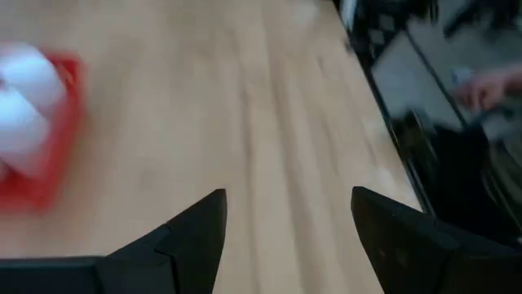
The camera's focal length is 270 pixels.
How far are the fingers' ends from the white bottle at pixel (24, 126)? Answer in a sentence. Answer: From the fingertips, the distance to the white bottle at pixel (24, 126) comes to 21.1 cm.
